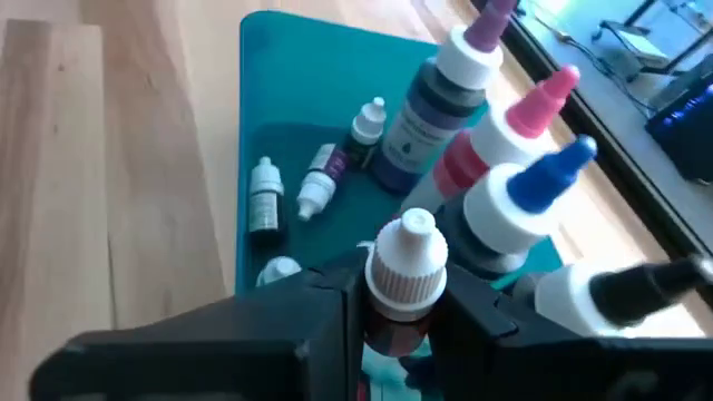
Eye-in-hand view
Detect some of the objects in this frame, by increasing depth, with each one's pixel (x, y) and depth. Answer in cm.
- purple-capped ink bottle: [448, 87]; 16.5 cm
- purple-capped ink bottle: [329, 164]; 19.7 cm
- teal tray: [304, 81]; 20.6 cm

